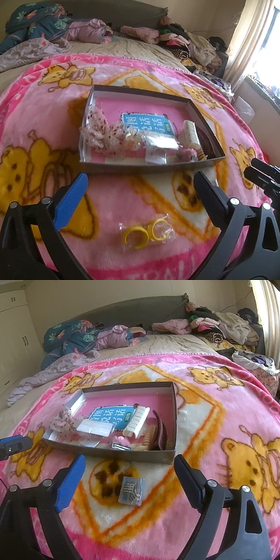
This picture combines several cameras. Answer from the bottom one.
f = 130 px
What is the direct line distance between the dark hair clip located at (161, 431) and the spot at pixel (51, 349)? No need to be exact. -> About 149 centimeters
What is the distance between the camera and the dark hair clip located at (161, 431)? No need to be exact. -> About 23 centimeters
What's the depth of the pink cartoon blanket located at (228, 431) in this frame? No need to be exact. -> About 24 centimeters
